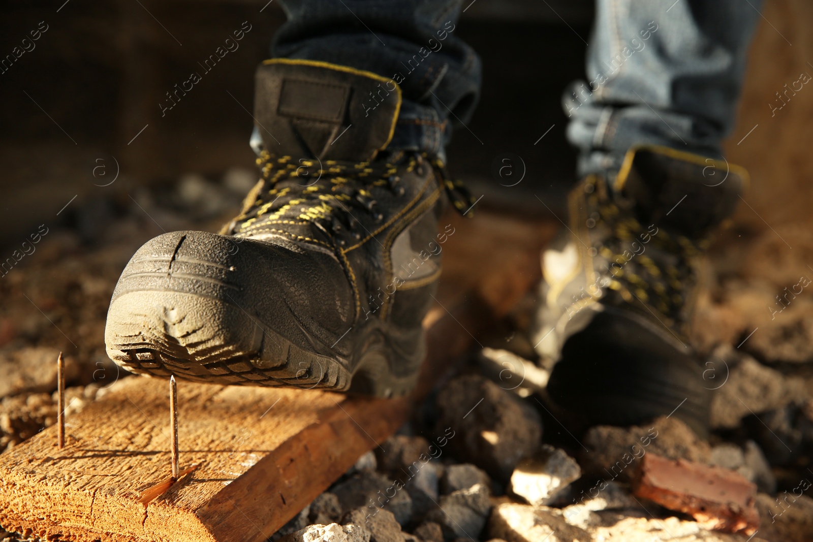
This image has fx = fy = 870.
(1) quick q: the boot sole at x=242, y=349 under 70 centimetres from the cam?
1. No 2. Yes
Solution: 2
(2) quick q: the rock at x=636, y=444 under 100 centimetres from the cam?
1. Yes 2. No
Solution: 1
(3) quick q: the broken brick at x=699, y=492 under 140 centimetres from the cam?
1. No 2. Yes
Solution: 2
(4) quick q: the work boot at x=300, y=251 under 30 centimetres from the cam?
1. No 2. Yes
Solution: 1
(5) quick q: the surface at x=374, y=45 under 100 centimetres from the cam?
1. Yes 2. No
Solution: 1
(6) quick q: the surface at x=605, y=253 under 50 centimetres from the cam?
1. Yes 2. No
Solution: 2
